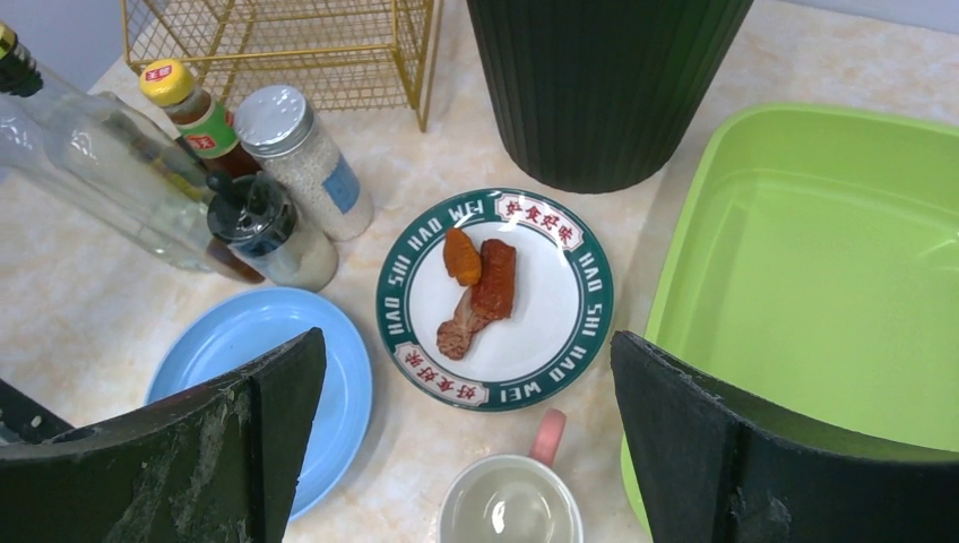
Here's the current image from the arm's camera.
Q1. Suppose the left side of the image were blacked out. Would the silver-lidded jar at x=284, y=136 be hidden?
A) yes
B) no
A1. A) yes

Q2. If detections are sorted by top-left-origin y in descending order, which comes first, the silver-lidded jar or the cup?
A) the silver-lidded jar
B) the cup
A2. B) the cup

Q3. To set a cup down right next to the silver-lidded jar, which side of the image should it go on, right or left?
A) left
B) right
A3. A) left

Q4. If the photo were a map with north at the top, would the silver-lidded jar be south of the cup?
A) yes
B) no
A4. B) no

